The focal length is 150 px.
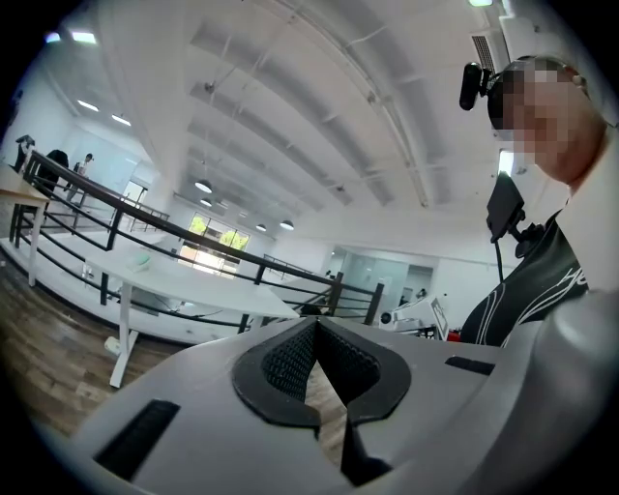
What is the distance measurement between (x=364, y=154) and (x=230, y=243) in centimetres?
678.2

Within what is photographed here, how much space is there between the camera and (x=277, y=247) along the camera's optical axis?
747.5cm

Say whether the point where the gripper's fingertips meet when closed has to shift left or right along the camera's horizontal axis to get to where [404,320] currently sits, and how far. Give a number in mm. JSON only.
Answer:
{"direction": "right", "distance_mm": 126}

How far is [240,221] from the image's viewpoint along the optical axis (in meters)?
6.821

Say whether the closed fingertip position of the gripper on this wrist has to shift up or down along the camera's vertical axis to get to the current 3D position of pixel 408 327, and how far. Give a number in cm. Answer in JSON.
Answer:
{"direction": "down", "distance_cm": 5.9}

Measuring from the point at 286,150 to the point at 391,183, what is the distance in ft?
9.108

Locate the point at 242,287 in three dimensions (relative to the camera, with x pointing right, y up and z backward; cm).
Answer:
(-56.0, -32.4, -108.4)

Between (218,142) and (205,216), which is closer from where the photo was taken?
(218,142)

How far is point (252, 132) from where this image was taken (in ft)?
9.348

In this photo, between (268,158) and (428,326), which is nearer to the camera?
(428,326)

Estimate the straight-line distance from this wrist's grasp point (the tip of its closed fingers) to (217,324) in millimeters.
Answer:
1698

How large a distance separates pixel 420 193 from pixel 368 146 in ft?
5.013

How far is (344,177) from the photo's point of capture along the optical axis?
3.806 m

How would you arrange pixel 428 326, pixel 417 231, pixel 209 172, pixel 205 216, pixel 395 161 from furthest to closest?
pixel 205 216
pixel 209 172
pixel 417 231
pixel 395 161
pixel 428 326

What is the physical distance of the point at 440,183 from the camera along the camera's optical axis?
7.686 feet

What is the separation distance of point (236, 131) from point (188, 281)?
4285 mm

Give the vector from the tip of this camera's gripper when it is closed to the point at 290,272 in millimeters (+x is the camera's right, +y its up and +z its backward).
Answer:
(-262, -239, -1575)

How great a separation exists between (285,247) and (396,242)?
4.959 m

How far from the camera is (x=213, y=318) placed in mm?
1275

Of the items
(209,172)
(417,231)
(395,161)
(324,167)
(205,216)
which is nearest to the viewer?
(395,161)

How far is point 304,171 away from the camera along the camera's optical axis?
12.741 feet

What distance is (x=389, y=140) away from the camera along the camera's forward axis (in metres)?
2.173

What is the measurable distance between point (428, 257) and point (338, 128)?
3.414 m

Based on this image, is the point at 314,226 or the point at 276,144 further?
the point at 314,226

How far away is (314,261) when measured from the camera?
222.29 inches

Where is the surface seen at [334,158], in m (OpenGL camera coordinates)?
(0.527, 2.172, -3.225)

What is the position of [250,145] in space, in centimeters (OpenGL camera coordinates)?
(-176.2, 292.5, -353.4)
